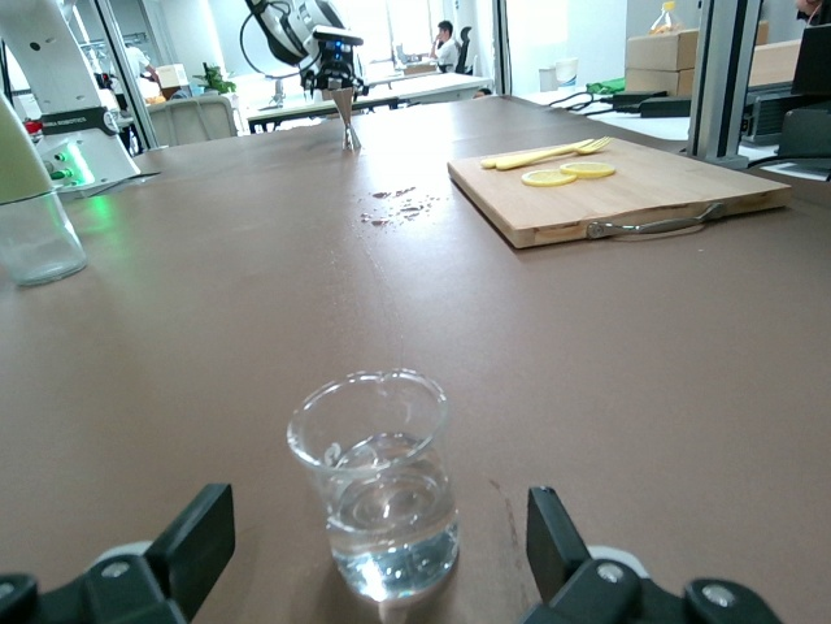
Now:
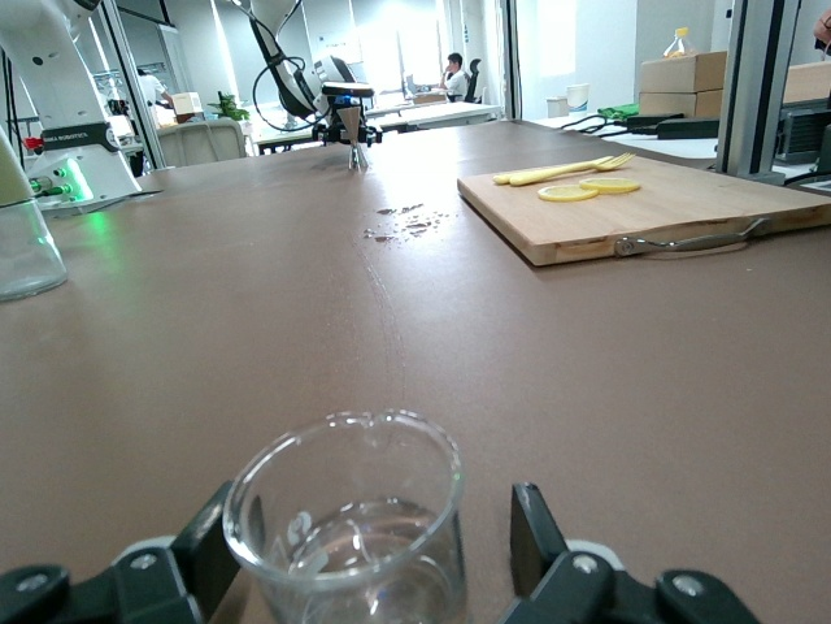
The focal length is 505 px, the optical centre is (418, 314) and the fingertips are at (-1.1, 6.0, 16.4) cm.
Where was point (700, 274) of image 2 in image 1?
[660, 255]
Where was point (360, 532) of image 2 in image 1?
[375, 461]
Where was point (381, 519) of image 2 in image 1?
[391, 450]
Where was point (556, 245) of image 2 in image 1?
[534, 229]
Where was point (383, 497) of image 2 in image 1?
[392, 433]
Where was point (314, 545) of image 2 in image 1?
[343, 468]
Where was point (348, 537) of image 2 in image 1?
[368, 464]
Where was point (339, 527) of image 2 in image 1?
[362, 455]
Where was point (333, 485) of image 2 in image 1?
[355, 424]
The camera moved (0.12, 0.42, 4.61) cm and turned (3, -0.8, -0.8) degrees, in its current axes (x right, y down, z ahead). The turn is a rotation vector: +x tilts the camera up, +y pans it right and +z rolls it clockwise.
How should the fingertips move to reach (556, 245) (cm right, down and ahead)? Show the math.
Same point in image 1: (534, 229)
Lens distortion: small, but the shift is too small to rely on once the turn is undone
Depth by eye ≈ 36.1 cm
Right of the camera = (x - centre x) · depth / focal length = (556 - 418) · 36.1 / 505 = 9.9 cm
Down from the camera = (y - centre y) · depth / focal length = (245 - 314) · 36.1 / 505 = -4.9 cm
Offset = (right, down, depth) - fingertips = (9.9, -4.9, 36.1) - (-1.1, 6.0, 16.4) = (11.0, -10.9, 19.7) cm
Between the fingers? no
